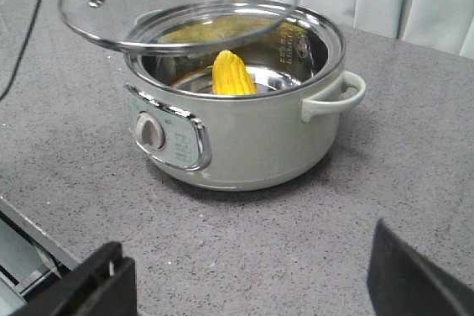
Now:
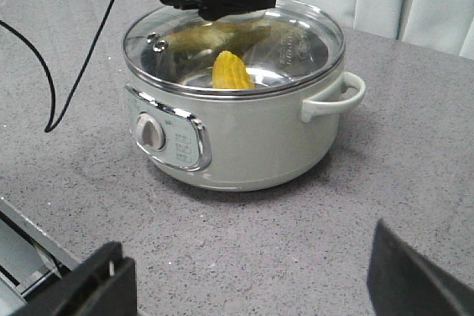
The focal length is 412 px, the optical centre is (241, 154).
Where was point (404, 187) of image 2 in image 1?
[404, 187]
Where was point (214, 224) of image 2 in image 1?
[214, 224]
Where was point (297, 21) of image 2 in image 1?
[297, 20]
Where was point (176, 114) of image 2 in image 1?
[176, 113]
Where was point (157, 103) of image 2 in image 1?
[156, 103]
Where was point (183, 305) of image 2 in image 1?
[182, 305]
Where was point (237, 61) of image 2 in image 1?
[236, 61]
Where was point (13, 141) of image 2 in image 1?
[12, 140]
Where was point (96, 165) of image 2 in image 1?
[95, 164]
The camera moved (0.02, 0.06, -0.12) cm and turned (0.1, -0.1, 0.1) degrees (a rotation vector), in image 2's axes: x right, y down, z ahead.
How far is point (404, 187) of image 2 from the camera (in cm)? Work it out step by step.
Same point in image 1: (404, 187)
Lens distortion: small
Without the rotation = (404, 187) rotated by (-0.1, 0.1, -0.1) degrees = (405, 187)
Parallax in x = 405 - 404 = 1 px, too small to triangulate
Depth by eye ~ 46.5 cm
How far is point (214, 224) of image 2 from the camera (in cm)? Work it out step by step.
Same point in image 1: (214, 224)
Lens distortion: small
Without the rotation = (214, 224) rotated by (-0.1, 0.1, -0.1) degrees = (215, 225)
Parallax in x = 215 - 214 = 1 px, too small to triangulate
Depth by eye ~ 42.9 cm
